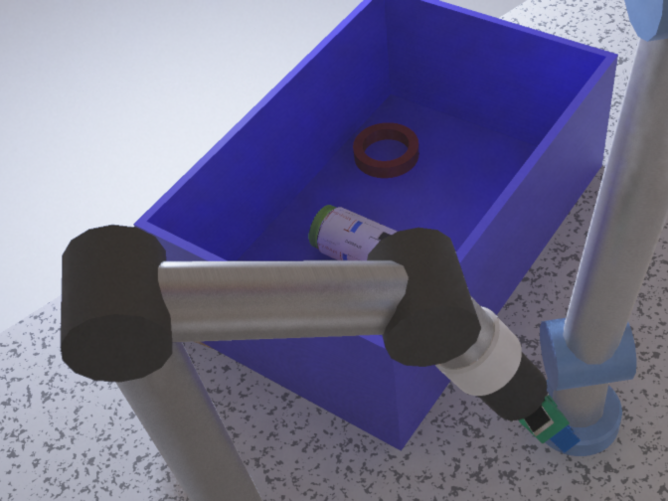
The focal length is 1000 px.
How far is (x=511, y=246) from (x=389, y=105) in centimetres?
47.5

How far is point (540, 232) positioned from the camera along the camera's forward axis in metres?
1.45

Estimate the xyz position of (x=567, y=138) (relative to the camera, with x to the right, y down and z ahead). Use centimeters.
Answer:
(31.9, -15.3, 138.5)

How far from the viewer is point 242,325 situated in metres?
0.77

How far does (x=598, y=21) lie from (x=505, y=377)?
3.706 ft

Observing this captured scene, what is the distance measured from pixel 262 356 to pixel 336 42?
20.00 inches

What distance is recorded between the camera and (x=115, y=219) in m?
2.57

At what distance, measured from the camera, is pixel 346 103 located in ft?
5.38

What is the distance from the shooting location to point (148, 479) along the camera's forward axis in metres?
1.31

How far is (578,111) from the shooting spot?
1.38m

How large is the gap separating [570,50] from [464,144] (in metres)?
0.26

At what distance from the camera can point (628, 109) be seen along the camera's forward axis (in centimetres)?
80.1

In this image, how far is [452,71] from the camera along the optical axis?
163.3 centimetres

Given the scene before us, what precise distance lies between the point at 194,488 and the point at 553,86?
0.90m

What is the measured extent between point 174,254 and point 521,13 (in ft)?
3.02

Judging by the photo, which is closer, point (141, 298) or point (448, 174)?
point (141, 298)

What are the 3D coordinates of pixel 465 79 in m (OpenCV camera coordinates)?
(0.213, -0.277, 1.628)

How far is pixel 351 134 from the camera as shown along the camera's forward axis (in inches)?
66.73

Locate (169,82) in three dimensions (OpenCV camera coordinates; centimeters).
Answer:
(-47.9, -49.1, 291.7)
